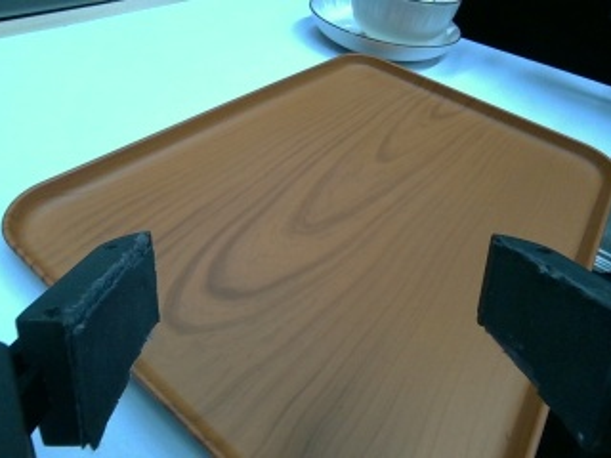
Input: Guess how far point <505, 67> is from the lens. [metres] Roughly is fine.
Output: 0.50 m.
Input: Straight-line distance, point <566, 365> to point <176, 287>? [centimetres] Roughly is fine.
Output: 17 cm.
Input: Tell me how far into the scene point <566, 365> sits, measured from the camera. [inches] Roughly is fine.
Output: 3 in.
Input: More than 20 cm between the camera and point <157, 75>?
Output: Yep.
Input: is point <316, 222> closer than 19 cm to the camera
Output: Nope.
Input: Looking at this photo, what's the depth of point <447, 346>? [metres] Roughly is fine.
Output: 0.21 m.
